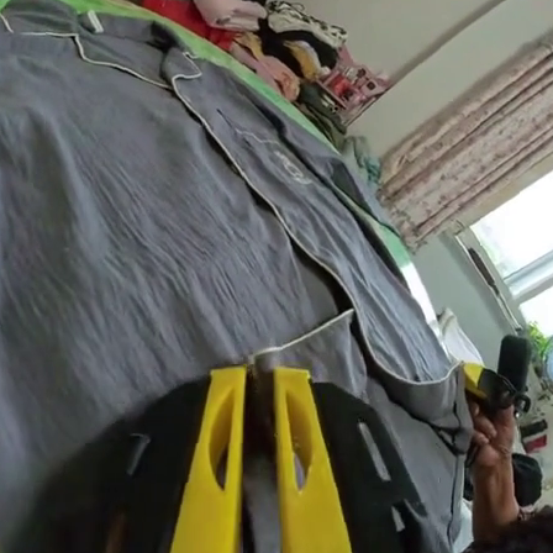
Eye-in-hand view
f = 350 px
Prompt: I want to know how far the spot at <525, 319> is from the camera.
Response: About 8.5 feet.

Prompt: How far is the spot at <452, 177> located from the spot at <91, 138>?
Response: 6.7 feet

Prompt: Looking at this photo, what's the depth of the spot at <354, 83>?
Response: It's about 6.5 feet away.

Prompt: For this image, determine the depth of the spot at <519, 264>.
Response: The depth is 8.4 feet.

